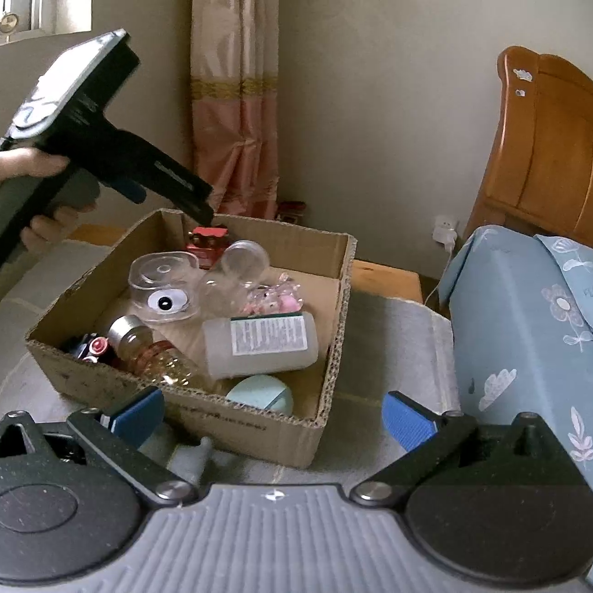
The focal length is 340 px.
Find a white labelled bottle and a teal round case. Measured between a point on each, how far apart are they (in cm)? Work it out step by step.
White labelled bottle: at (261, 340), depth ≈ 24.8 cm
Teal round case: at (261, 394), depth ≈ 25.9 cm
Offset in the image plane ≈ 4.4 cm
Depth offset = 25.9 − 24.8 = 1.1 cm
Straight-line distance = √(offset in the image plane² + depth offset²) = √(4.4² + 1.1²) = 4.5 cm
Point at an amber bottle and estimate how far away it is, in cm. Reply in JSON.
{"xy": [149, 351], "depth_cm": 26.0}
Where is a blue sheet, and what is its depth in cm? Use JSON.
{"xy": [560, 355], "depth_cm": 49.9}
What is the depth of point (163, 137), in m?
0.773
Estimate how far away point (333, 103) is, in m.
0.967
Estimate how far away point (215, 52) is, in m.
0.650
